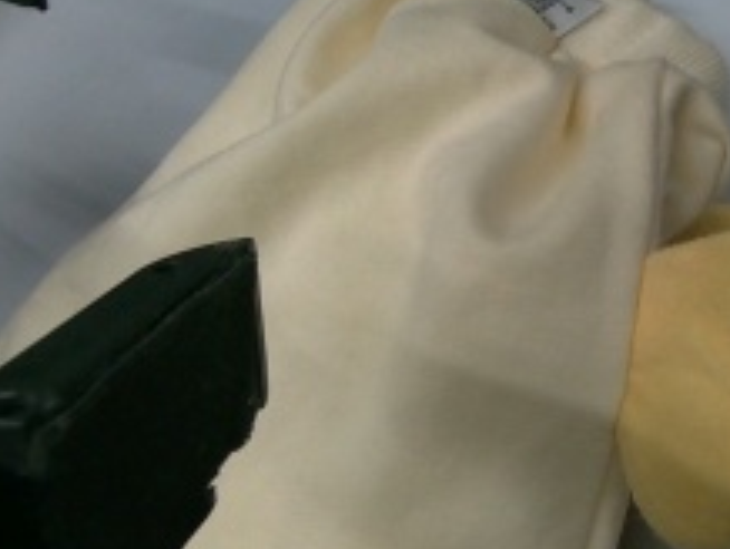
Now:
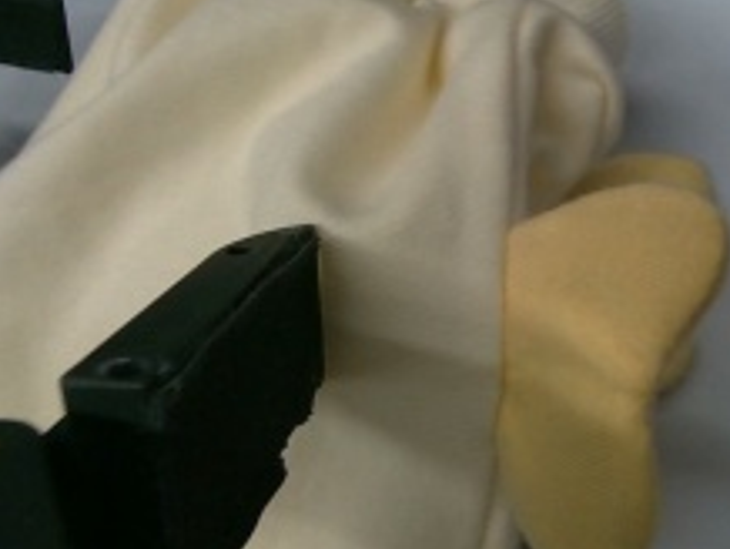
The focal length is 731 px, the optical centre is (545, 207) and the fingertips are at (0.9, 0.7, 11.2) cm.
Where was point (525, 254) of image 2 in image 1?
[660, 277]
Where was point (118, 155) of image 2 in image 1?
[304, 163]
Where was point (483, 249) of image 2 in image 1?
[624, 270]
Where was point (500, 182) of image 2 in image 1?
[644, 216]
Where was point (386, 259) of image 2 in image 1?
[538, 272]
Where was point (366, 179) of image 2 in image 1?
[523, 204]
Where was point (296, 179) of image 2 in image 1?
[468, 197]
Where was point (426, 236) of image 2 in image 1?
[577, 254]
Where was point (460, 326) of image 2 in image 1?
[596, 333]
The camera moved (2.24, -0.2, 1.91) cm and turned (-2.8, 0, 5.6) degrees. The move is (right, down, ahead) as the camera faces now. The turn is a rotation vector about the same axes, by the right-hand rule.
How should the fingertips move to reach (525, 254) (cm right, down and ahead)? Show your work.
Same point in image 1: (660, 277)
Lens distortion: small
Without the rotation = (660, 277) rotated by (2.8, 0, -5.6) degrees = (664, 230)
Parallax in x = 664 - 525 = 139 px
Pixels from centre = 664 - 545 = 119 px
Depth = (focal length × move right - pixels from centre × move ahead) / parallax = (731 × 2.24 - 119 × 1.91) / 139 = (1637.44 - 227.29) / 139 = 1410.15 / 139 = 10.1 cm
Right of the camera = (x - centre x) × depth / focal length = (525 - 545) × 10.1 / 731 = -0.3 cm
Down from the camera = (y - centre y) × depth / focal length = (254 - 207) × 10.1 / 731 = 0.6 cm
From the fingertips = (right, down, depth) - fingertips = (-0.3, 0.6, 10.1) - (0.9, 0.7, 11.2) = (-1.2, -0.1, -1.1) cm
Between the fingers? yes
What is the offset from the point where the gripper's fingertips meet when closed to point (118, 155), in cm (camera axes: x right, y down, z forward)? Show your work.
Same point in image 1: (304, 163)
Lens distortion: small
Without the rotation = (304, 163) rotated by (2.8, 0, -5.6) degrees = (298, 151)
Parallax in x = 298 - 118 = 180 px
Pixels from centre = 298 - 545 = -247 px
Depth = (focal length × move right - pixels from centre × move ahead) / parallax = (731 × 2.24 - (-247) × 1.91) / 180 = (1637.44 - (-471.77)) / 180 = 2109.21 / 180 = 11.7 cm
Right of the camera = (x - centre x) × depth / focal length = (118 - 545) × 11.7 / 731 = -6.8 cm
Down from the camera = (y - centre y) × depth / focal length = (155 - 207) × 11.7 / 731 = -0.8 cm
From the fingertips = (right, down, depth) - fingertips = (-6.8, -0.8, 11.7) - (0.9, 0.7, 11.2) = (-7.7, -1.5, 0.5) cm
Between the fingers? no
